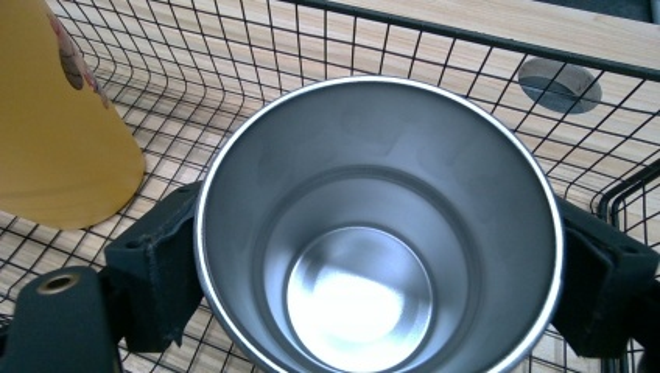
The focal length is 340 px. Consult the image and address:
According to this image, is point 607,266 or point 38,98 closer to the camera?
point 607,266

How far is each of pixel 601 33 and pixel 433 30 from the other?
7.53 inches

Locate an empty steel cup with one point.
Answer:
[377, 226]

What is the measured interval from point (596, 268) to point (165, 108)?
21.4 cm

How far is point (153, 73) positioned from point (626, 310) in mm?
249

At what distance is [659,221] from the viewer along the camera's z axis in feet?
0.543

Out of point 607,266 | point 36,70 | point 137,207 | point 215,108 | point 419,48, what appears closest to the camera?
point 607,266

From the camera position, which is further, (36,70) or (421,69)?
(421,69)

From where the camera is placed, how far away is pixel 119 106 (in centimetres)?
20.4

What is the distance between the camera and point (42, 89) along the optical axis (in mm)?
108

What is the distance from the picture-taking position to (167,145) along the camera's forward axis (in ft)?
0.621

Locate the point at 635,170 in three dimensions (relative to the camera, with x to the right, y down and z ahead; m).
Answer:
(0.165, -0.009, 0.181)

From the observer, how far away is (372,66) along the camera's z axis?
0.725ft

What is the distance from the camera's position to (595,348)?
0.066 meters

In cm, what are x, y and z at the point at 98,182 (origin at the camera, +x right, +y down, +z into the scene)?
(-10.1, -0.2, 14.7)

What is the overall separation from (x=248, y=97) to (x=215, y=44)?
0.057m

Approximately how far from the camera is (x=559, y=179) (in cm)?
17.1

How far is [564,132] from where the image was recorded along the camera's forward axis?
194 millimetres
